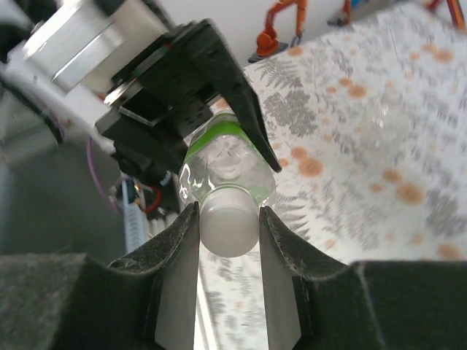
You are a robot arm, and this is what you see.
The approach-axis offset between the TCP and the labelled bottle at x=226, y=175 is 3.2 cm.
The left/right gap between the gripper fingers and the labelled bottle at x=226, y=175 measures 0.4 cm to the left.
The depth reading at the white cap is 11.7 cm.
